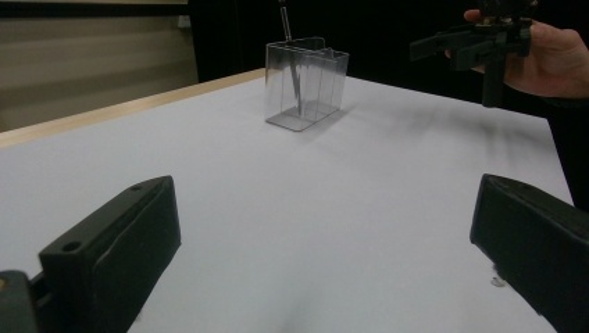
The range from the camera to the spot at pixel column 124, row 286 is 6.7 cm.
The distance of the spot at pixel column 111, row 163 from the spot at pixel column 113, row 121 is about 11.1 cm.
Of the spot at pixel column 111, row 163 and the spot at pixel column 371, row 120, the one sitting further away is the spot at pixel column 371, row 120.
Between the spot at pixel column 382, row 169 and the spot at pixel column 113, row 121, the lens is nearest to the spot at pixel column 382, row 169.
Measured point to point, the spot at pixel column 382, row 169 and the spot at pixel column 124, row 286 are 29.0 cm apart.
